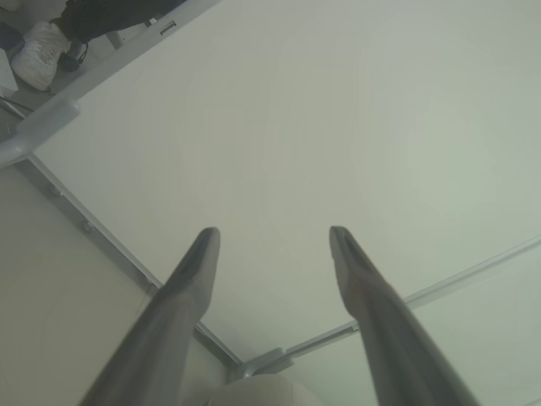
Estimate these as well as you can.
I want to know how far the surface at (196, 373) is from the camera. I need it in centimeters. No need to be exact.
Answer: Looking through the camera, the surface at (196, 373) is about 86 centimeters away.
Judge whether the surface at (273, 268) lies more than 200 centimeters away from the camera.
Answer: No.
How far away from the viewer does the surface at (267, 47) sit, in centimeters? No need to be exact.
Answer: In camera coordinates, the surface at (267, 47) has a depth of 58 centimeters.
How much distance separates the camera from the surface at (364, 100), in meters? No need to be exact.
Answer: The surface at (364, 100) appears at a camera distance of 0.63 meters.
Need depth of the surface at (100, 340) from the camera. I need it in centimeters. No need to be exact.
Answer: Measured from the camera, the surface at (100, 340) is 64 centimeters away.
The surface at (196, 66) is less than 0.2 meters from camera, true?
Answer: No.
